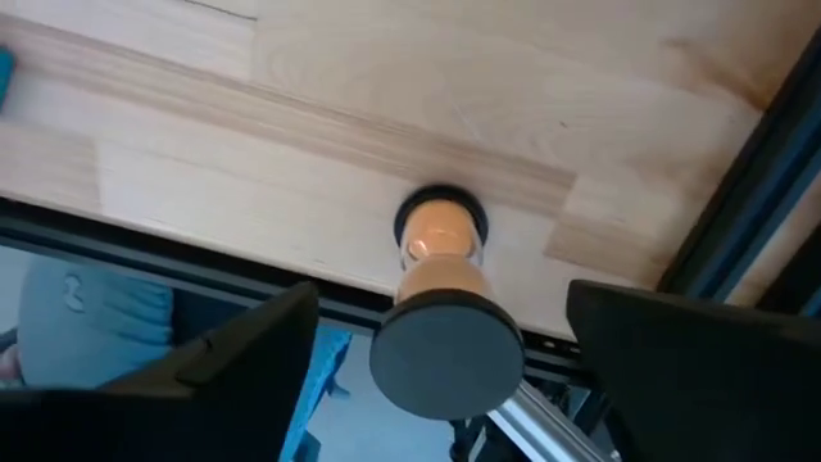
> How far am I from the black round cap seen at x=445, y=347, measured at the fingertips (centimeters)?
1.9
